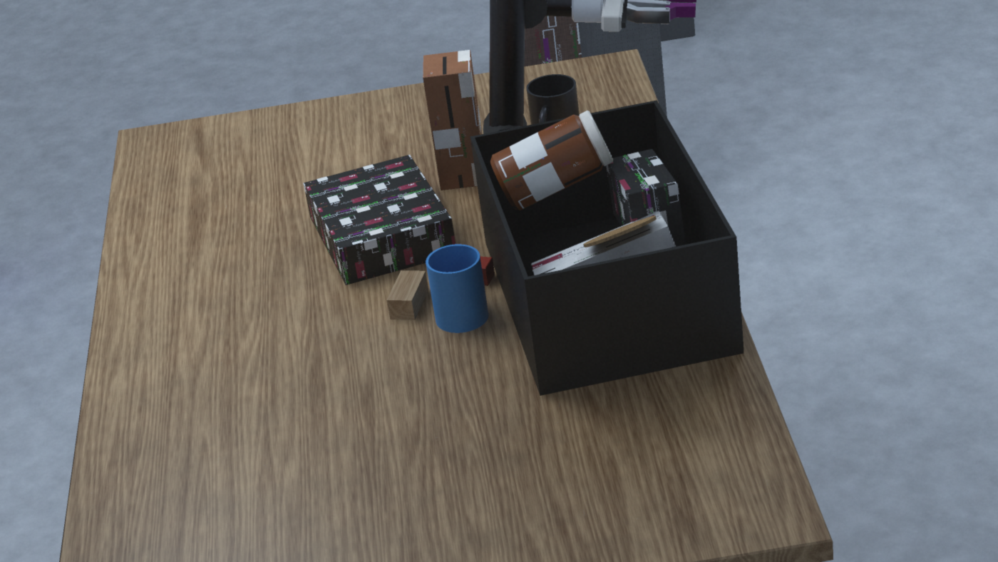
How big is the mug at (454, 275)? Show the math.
Actual size ≈ 11.6 cm
Edges: (450, 244), (463, 331)
Apparent size = √((463 − 450)² + (331 − 244)²) = 88 px
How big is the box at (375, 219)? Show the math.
Actual size ≈ 17.3 cm
Edges: (320, 235), (439, 202)
Apparent size = √((439 − 320)² + (235 − 202)²) = 123 px
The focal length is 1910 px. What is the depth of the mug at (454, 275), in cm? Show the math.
Distance from the camera = focal length × actual size ÷ apparent size = 1910 × 11.6 ÷ 88 = 251.8 cm
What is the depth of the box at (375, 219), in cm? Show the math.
Distance from the camera = focal length × actual size ÷ apparent size = 1910 × 17.3 ÷ 123 = 268.6 cm
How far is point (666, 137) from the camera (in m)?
2.560
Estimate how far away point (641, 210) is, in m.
2.434
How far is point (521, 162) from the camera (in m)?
2.478
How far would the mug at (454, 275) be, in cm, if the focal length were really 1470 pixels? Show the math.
Distance from the camera = focal length × actual size ÷ apparent size = 1470 × 11.6 ÷ 88 = 193.8 cm
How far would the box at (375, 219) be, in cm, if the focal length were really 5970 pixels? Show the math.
Distance from the camera = focal length × actual size ÷ apparent size = 5970 × 17.3 ÷ 123 = 839.7 cm
